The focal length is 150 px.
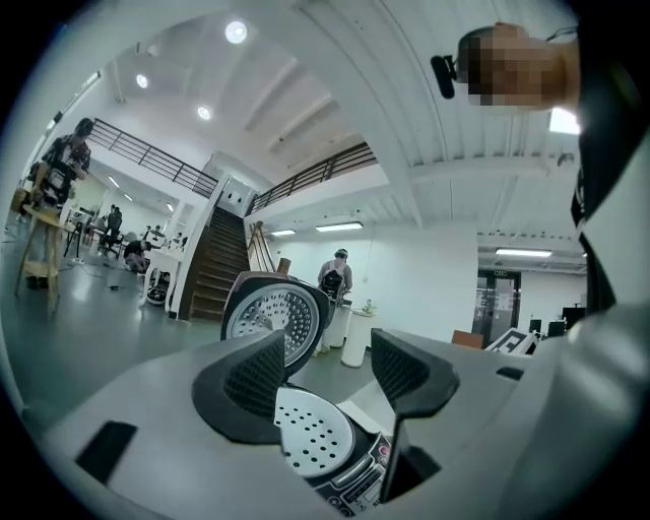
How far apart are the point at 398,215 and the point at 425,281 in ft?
4.34

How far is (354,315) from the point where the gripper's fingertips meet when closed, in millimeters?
1987

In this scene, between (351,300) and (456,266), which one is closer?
(456,266)

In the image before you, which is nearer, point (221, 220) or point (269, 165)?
point (221, 220)

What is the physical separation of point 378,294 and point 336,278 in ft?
3.86

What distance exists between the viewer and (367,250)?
3144mm

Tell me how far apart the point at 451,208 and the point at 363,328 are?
7.535ft

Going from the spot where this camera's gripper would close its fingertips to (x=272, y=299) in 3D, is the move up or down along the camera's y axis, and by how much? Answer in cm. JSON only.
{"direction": "down", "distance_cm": 3.4}

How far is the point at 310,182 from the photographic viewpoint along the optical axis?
3234 millimetres

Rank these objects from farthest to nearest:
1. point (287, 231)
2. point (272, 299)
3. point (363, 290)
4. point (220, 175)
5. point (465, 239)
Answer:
1. point (220, 175)
2. point (287, 231)
3. point (363, 290)
4. point (465, 239)
5. point (272, 299)

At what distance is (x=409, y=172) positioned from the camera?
1600 mm

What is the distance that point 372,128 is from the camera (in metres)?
1.11

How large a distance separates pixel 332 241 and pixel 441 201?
2520mm

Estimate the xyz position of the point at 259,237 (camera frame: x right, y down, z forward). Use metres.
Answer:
(-1.875, -0.573, 3.933)

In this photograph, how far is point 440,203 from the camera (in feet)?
6.62

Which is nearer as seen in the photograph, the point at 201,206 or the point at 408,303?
the point at 408,303

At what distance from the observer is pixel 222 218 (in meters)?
4.42

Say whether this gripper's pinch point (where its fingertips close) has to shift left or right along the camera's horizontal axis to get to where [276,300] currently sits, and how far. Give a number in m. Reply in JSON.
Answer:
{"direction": "left", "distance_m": 0.121}

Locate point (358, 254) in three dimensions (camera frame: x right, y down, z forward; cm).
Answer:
(63.5, -8.1, 325.7)

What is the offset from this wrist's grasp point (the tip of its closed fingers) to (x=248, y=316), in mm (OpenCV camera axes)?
(-170, 65, 169)

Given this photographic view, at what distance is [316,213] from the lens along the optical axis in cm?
347.2

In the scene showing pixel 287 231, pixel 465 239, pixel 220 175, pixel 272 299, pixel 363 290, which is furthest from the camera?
pixel 220 175

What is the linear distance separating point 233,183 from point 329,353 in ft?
27.05

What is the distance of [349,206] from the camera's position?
9.535 feet

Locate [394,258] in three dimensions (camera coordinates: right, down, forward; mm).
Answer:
(1230, 6, 2724)

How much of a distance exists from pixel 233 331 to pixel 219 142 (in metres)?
7.57

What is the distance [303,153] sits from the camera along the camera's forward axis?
589.5cm
